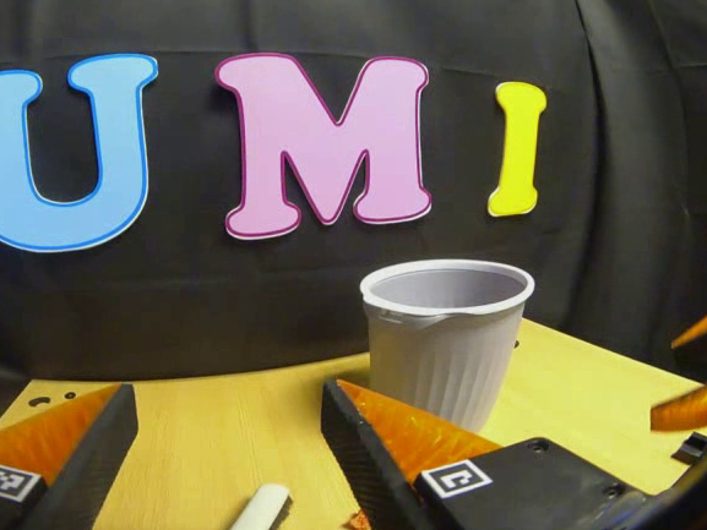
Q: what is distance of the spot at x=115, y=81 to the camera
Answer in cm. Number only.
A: 36.6
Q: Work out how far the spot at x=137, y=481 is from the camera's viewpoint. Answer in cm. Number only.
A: 37.1
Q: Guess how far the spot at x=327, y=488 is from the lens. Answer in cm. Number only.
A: 41.3
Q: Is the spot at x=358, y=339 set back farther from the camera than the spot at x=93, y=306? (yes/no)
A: yes
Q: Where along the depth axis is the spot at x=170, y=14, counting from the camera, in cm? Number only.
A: 36.8
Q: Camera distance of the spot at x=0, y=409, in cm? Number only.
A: 42.7
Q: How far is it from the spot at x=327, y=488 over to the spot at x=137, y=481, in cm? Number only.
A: 23.3
